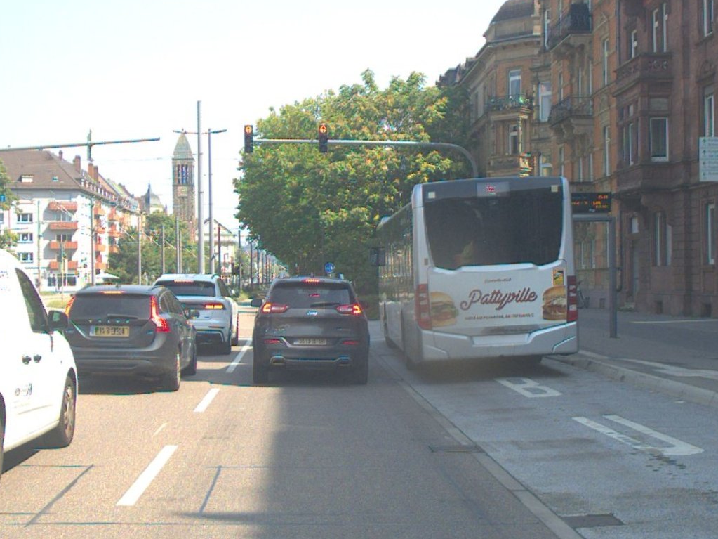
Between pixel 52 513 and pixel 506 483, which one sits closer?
pixel 52 513

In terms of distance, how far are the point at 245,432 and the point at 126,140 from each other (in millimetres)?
23320

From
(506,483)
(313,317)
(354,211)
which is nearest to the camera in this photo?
(506,483)

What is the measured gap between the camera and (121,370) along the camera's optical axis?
15.7m

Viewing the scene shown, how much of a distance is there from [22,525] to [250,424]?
5598 mm

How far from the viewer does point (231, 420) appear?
1287 centimetres

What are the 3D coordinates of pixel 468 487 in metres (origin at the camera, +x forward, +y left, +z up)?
(8.78, -0.84, -1.60)

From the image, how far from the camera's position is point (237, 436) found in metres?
11.6

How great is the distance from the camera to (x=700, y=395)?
13.8 metres

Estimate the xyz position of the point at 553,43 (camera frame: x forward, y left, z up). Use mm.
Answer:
(53931, -9141, 10115)

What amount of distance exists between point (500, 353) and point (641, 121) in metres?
24.3

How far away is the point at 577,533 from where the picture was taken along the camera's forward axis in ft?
23.5

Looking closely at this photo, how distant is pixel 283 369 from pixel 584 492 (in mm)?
9687

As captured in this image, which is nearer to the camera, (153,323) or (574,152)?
(153,323)

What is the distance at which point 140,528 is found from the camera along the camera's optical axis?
7.16 metres

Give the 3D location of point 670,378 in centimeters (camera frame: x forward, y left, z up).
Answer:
(1512, -411, -137)

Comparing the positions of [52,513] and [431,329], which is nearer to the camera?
[52,513]

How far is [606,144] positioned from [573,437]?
130 ft

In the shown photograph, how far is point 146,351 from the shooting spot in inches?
615

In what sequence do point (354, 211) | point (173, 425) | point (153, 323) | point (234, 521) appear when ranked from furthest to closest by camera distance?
point (354, 211) > point (153, 323) > point (173, 425) > point (234, 521)

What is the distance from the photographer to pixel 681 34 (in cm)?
3888

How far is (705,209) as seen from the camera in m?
37.9

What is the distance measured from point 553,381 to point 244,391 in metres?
4.62
